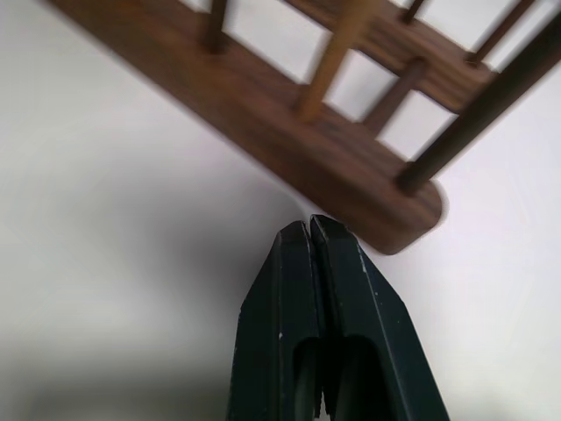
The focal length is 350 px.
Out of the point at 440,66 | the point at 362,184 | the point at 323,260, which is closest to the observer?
the point at 323,260

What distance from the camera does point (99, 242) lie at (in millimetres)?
88

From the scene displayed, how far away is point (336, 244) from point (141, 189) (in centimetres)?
5.7

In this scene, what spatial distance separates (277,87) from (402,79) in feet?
0.270

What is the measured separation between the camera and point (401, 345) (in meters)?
0.058

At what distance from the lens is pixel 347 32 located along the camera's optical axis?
0.078m

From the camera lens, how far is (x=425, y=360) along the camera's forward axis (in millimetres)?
59

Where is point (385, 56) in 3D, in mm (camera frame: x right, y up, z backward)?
(54, 76, -169)

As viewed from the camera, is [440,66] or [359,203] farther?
[440,66]

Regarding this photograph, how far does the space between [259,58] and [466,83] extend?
0.364ft

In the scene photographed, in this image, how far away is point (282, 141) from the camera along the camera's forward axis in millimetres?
102

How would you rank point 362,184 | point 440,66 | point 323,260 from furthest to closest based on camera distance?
1. point 440,66
2. point 362,184
3. point 323,260

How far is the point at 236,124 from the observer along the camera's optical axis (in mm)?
107

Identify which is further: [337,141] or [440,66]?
[440,66]

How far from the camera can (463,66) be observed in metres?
0.163

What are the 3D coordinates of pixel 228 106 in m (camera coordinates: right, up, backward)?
(-0.015, 0.032, -0.105)

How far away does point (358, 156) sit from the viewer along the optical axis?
0.327 feet

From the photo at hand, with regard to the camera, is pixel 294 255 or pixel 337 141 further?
pixel 337 141

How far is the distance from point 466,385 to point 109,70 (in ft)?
0.476

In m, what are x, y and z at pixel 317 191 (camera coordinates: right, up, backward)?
(0.013, 0.006, -0.107)

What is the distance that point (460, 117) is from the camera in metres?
0.077

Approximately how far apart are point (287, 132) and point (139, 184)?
1.74 inches

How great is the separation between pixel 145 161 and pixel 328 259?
0.206ft
